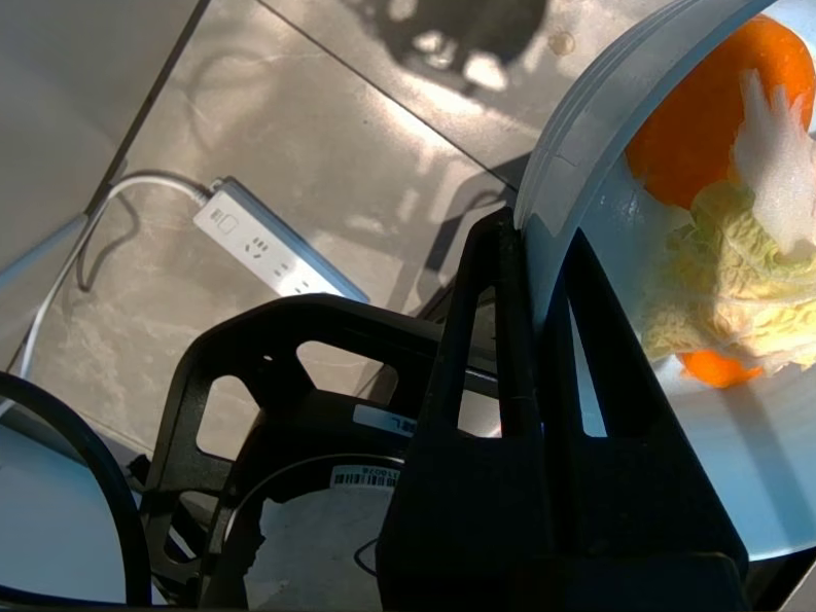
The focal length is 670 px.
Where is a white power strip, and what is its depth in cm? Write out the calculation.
Position in the image: (235, 219)
Opposite edges: (262, 279), (299, 235)
Apparent size = √((299 - 262)² + (279 - 235)²) = 57 px
Physical size ≈ 6.3 cm
Distance from the camera = focal length · physical size / apparent size = 670 · 6.3 / 57 = 74.1 cm
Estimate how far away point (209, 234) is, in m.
0.709
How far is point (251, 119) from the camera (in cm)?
68.5
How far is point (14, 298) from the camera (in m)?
0.586
